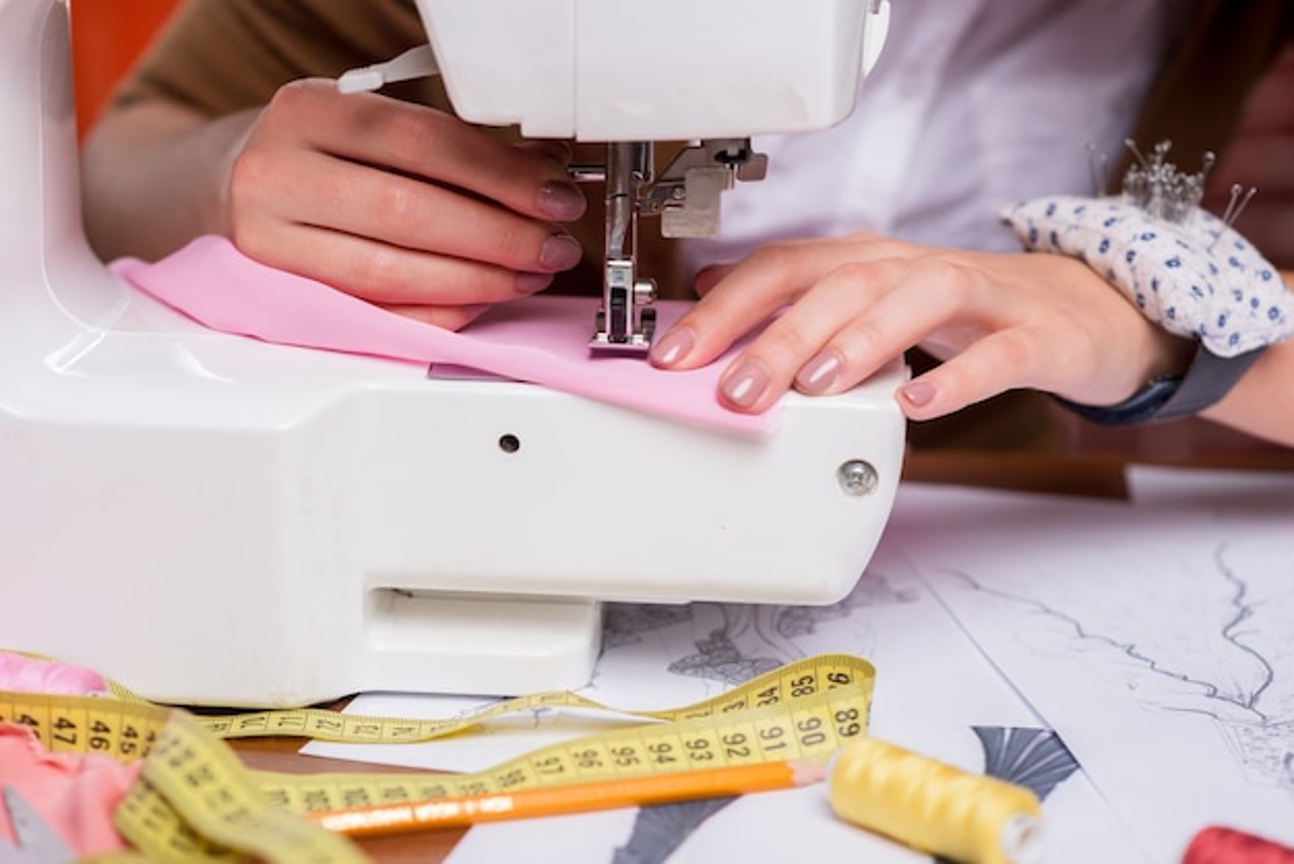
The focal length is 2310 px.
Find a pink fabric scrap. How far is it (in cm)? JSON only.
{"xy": [395, 335], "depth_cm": 67.2}
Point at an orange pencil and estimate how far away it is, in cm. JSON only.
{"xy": [569, 798], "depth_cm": 61.4}
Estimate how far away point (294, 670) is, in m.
0.665
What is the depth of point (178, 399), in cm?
65.1
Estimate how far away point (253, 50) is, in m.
0.951
